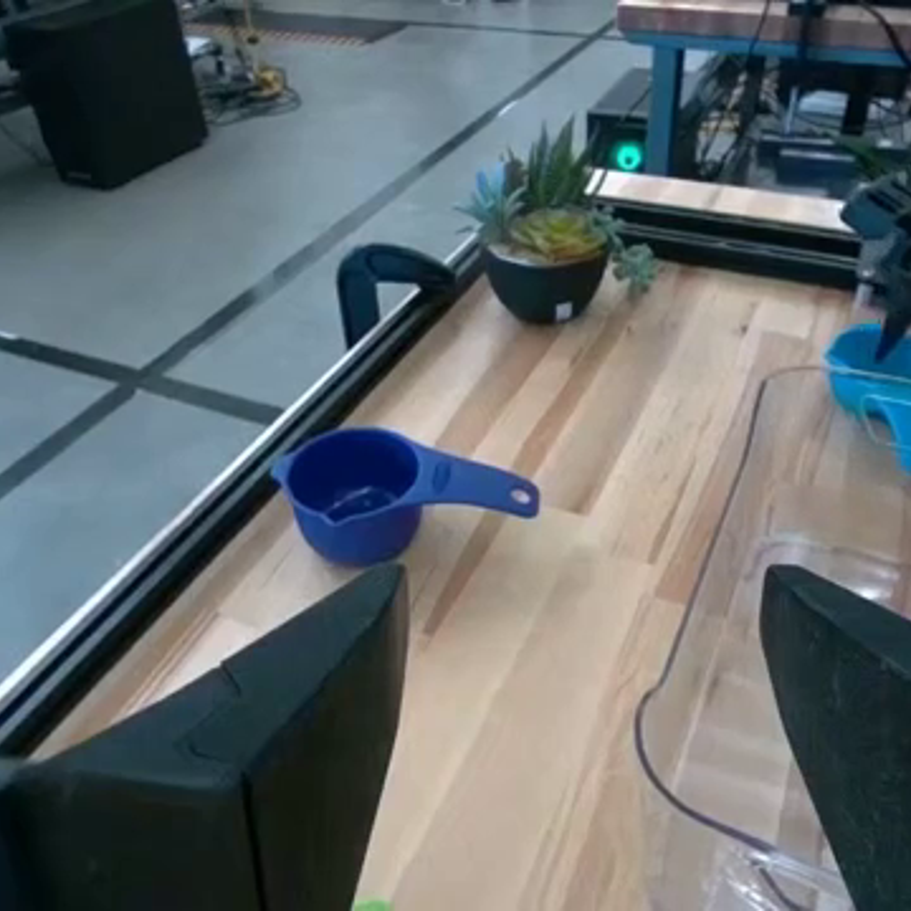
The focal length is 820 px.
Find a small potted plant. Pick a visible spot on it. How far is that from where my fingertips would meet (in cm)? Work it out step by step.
Where the fingertips would meet: at (598, 606), depth ≈ 11.0 cm
Small potted plant: at (547, 236), depth ≈ 60.5 cm
Forward = object depth - fingertip depth = 60.5 - 11.0 = 49.5 cm
Right of the fingertips ≈ 0.9 cm
Down from the fingertips ≈ -18.6 cm
Straight-line distance = √(forward² + right² + down²) = √(49.5² + 0.9² + (-18.6)²) = 52.9 cm
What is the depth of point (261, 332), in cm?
240.2
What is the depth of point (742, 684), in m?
0.391
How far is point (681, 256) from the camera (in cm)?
72.6
